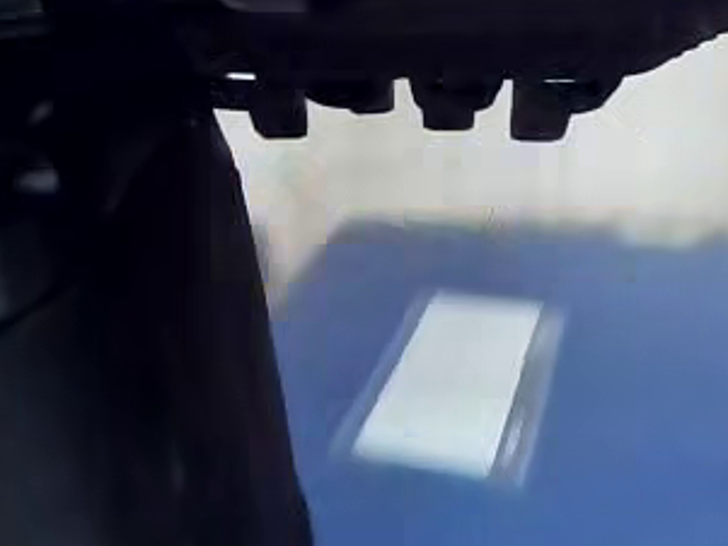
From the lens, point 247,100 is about 3.2 inches away.
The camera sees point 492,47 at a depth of 2.7 inches.
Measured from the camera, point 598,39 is 2.6 inches away.
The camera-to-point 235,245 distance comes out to 2.7 inches.
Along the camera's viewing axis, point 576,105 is 3.5 inches out.
